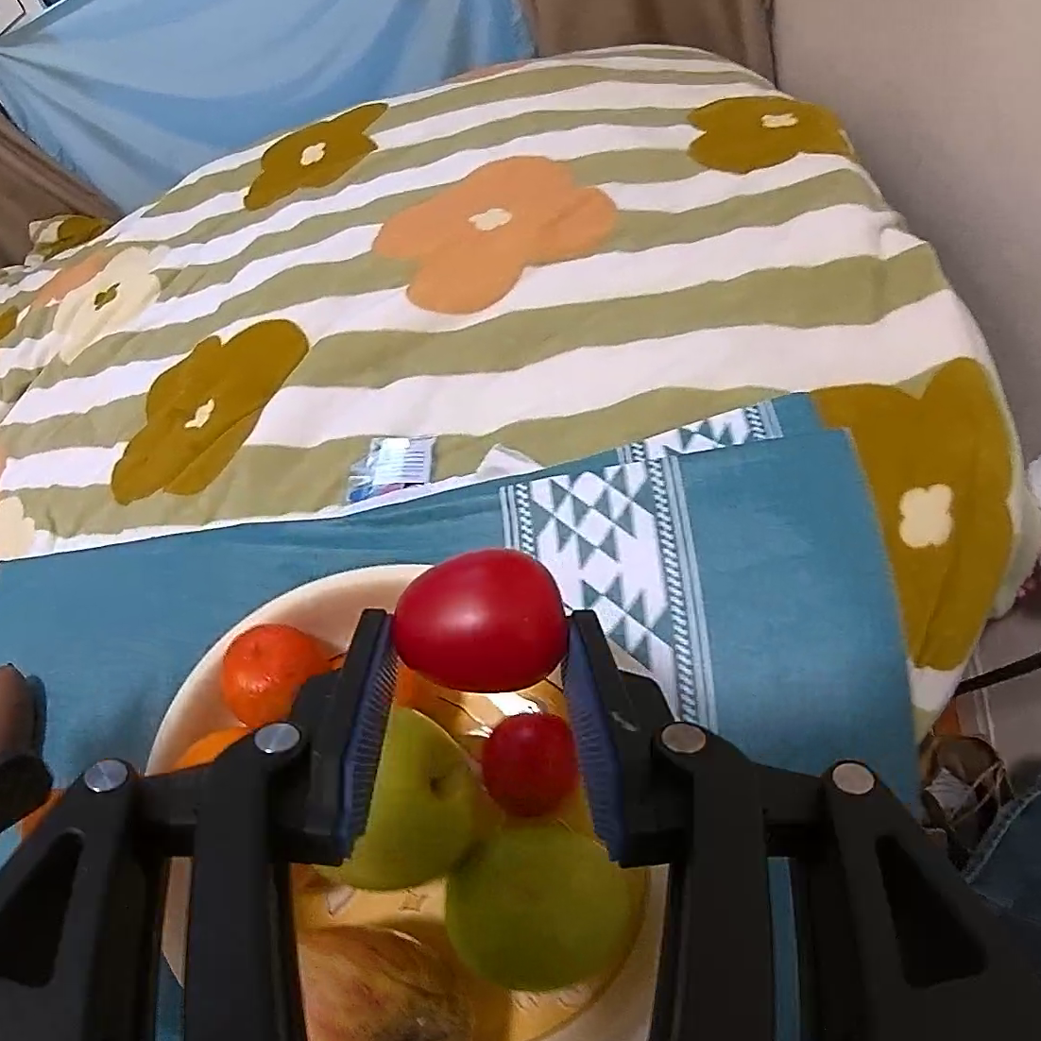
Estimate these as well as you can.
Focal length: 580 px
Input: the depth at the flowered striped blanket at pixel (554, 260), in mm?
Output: 573 mm, roughly.
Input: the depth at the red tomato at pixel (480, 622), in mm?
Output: 105 mm, roughly.
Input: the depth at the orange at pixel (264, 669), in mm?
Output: 171 mm, roughly.
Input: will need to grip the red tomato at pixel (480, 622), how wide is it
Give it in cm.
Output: Roughly 3.4 cm.
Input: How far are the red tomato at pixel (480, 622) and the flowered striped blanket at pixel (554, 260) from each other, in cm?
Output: About 54.0 cm, straight-line.
